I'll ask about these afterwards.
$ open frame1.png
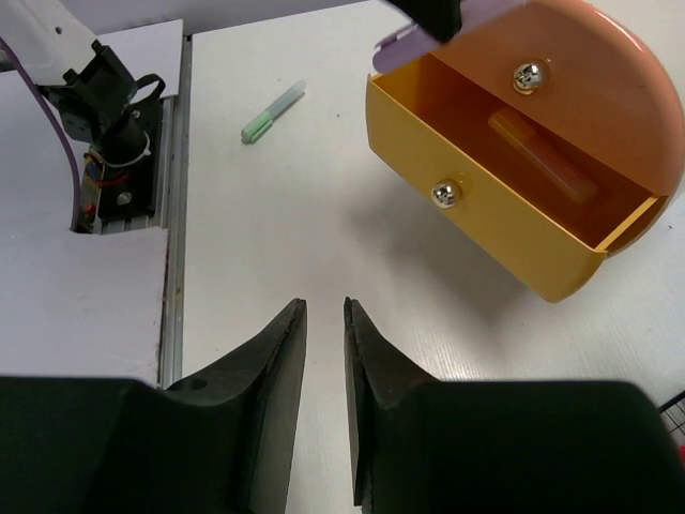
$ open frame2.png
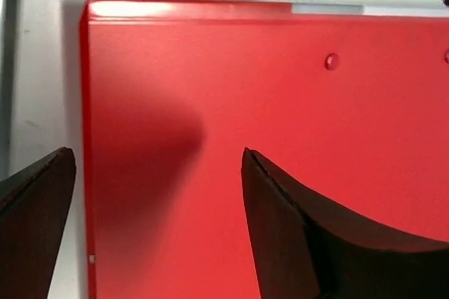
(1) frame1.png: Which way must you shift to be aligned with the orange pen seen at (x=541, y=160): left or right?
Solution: right
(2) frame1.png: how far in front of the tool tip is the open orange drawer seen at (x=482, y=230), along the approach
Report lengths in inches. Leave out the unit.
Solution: 5.7
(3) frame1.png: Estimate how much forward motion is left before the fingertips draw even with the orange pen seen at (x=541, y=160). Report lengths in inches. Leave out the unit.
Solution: 8.5
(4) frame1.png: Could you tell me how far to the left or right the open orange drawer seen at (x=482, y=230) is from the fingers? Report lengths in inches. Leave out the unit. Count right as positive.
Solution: 4.5
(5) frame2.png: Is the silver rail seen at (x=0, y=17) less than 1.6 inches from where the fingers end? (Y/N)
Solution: N
